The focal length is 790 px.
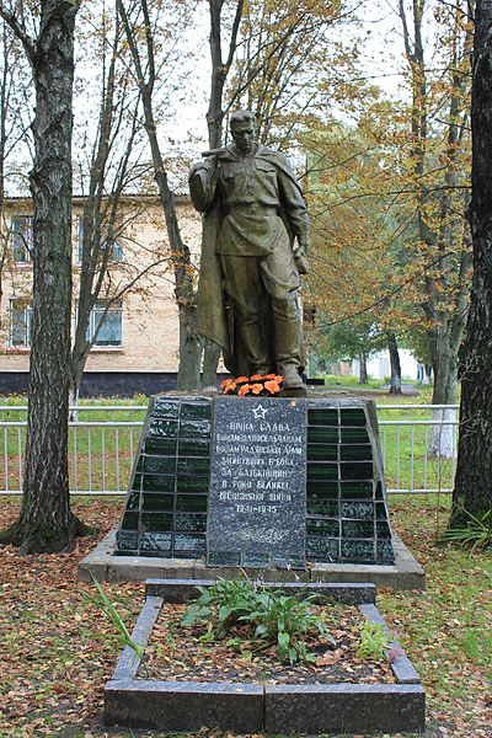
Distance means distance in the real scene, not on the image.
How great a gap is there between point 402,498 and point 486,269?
13.8 ft

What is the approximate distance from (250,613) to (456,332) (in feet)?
33.6

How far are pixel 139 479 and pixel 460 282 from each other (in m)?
8.27

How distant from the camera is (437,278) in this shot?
1348 centimetres

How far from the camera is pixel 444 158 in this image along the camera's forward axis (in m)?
11.5

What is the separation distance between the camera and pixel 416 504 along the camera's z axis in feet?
31.8

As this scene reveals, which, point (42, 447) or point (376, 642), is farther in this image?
point (42, 447)

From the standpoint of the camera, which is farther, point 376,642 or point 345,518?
point 345,518

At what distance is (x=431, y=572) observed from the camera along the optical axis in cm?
612

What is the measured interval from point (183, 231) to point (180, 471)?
2157 cm

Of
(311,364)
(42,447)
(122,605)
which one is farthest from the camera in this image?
(311,364)

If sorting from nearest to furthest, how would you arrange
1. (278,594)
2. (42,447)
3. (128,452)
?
(278,594) → (42,447) → (128,452)

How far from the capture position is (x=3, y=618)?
5059mm

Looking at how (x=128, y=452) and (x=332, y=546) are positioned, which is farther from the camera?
(x=128, y=452)

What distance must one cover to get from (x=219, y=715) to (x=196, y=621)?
815mm

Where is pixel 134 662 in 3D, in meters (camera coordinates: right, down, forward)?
(-0.50, 1.32, 3.57)

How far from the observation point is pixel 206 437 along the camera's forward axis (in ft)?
19.2

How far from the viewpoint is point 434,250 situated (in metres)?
12.4

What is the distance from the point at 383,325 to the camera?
1483 cm

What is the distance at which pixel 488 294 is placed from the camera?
683 cm

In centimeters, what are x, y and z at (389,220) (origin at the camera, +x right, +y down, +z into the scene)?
(427, -442, 2367)

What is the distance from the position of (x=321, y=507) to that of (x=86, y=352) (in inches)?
396

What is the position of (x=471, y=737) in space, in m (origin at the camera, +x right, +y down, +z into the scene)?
(0.97, 1.58, 3.40)
